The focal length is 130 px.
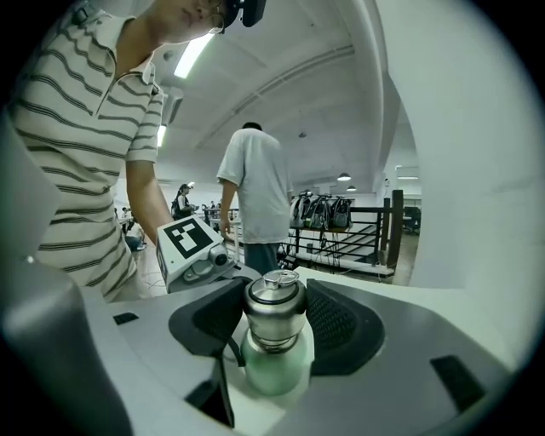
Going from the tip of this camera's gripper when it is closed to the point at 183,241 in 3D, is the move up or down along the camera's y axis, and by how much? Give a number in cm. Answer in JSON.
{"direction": "up", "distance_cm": 2.3}

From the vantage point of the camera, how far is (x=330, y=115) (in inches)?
109.84

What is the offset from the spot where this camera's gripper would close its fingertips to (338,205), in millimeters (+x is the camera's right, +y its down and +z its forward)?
(948, -237, 1624)

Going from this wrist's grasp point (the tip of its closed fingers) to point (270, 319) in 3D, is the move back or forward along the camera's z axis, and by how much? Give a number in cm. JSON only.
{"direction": "back", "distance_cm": 2.5}

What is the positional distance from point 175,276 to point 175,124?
185.90 inches

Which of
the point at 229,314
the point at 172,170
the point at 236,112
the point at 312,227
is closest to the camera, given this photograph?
the point at 229,314

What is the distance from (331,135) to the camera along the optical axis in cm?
372.3

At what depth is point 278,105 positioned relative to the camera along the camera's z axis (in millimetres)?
2613

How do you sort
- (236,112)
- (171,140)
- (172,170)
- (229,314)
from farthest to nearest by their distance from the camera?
(172,170)
(171,140)
(236,112)
(229,314)

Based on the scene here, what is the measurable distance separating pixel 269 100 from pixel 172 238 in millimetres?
3684

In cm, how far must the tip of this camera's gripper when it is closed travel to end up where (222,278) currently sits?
9.9

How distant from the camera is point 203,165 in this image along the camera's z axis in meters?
4.76

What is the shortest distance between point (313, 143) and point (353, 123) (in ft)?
5.39

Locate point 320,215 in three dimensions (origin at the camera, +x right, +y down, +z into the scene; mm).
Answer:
(581, -31, 1516)

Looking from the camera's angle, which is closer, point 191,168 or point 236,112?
point 236,112

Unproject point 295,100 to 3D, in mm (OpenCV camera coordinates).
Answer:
(528, -2825, 2430)

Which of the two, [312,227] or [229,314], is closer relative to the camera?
[229,314]

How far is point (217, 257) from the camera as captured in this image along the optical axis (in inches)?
6.49

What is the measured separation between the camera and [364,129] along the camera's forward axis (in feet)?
9.98

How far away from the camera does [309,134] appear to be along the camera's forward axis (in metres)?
3.85

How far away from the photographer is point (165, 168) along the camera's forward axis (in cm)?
393.7

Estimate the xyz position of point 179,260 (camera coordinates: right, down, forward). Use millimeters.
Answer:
(-110, 49, 127)

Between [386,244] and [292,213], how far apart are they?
8.587 ft

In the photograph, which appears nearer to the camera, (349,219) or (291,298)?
(291,298)

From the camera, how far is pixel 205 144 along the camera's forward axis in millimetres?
4229

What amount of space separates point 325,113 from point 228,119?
2614 millimetres

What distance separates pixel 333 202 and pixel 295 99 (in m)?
2.67
